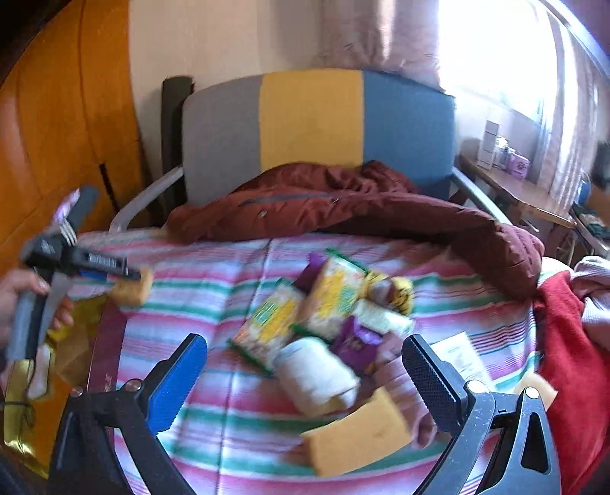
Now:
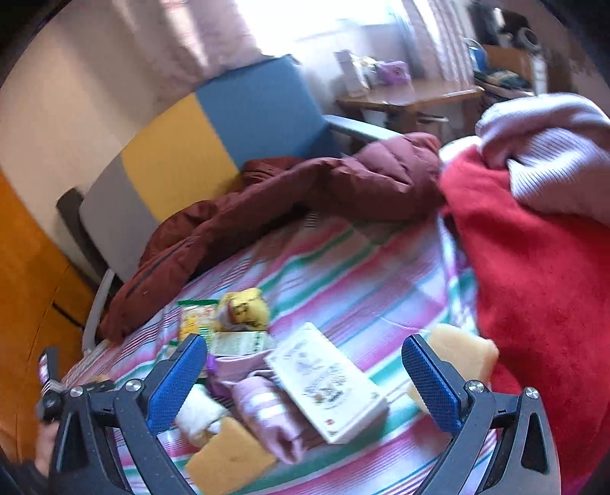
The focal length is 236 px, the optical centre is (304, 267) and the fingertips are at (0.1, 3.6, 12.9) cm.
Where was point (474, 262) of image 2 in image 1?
[548, 348]
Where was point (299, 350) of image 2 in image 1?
[458, 351]
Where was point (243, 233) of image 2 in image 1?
[386, 225]
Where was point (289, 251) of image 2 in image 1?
[430, 266]
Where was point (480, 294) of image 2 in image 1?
[544, 370]
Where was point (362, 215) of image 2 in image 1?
[488, 274]
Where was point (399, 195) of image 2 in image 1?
[525, 277]
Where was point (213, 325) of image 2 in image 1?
[358, 290]
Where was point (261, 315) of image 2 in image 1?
[410, 307]
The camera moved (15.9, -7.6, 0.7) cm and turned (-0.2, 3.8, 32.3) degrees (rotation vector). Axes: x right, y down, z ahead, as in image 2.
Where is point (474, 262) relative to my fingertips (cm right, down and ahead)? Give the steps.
Match in image 1: (548, 348)
Lens distortion: too large to triangulate
Depth by eye ≈ 17.6 cm
Right of the camera ≈ 15.7 cm
Down from the camera ≈ -0.4 cm
Offset = (right, down, depth) − fingertips = (15.7, -0.4, 17.6) − (0.1, 3.6, 12.9) = (15.6, -4.0, 4.7) cm
Is that point where the fingertips would close? no
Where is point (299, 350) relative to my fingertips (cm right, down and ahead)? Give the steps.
Match in image 1: (458, 351)
Lens distortion: too large to triangulate
Depth by eye ≈ 17.6 cm
Right of the camera ≈ -0.3 cm
Down from the camera ≈ 6.5 cm
Offset = (right, down, depth) − fingertips = (-0.3, 6.5, 17.6) − (0.1, 3.6, 12.9) = (-0.4, 2.9, 4.7) cm
Is that point where the fingertips would close? no
